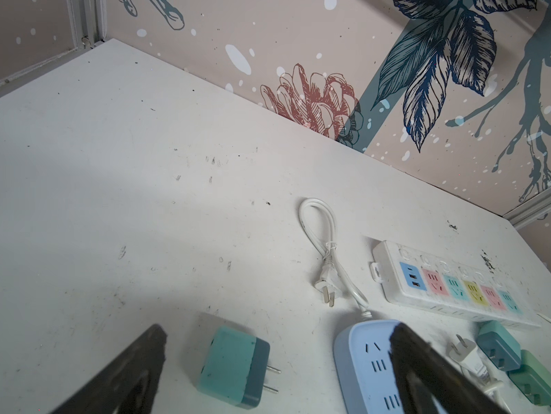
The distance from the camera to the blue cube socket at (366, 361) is 21.4 centimetres.
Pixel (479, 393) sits 6.2 centimetres from the camera.
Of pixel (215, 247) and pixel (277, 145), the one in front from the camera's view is pixel (215, 247).
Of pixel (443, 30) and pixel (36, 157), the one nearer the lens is pixel (36, 157).
